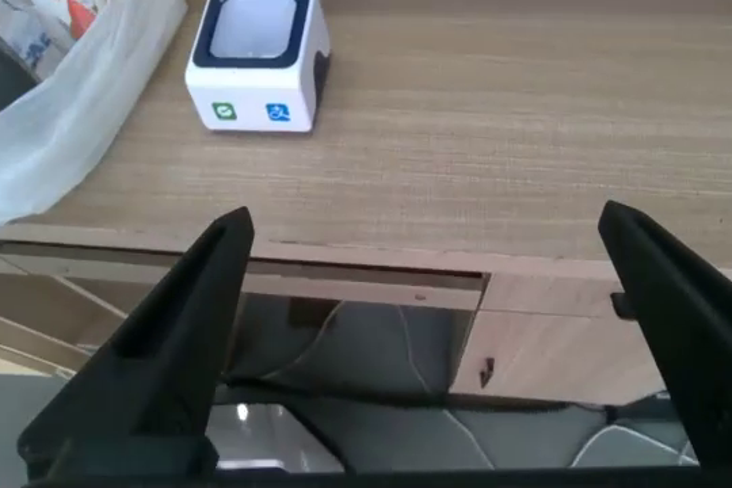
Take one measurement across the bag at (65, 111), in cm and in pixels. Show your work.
Actual size ≈ 7.3 cm
Edge pixels: (41, 82), (102, 155)
Apparent size = sqrt((102 - 41)^2 + (155 - 82)^2) = 95 px
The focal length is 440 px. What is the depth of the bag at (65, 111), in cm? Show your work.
Distance from the camera = focal length * actual size / apparent size = 440 * 7.3 / 95 = 33.8 cm
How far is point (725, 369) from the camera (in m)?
0.075
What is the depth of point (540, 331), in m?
0.543
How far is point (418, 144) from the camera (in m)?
0.382
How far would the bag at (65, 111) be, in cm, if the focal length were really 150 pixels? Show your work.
Distance from the camera = focal length * actual size / apparent size = 150 * 7.3 / 95 = 11.5 cm
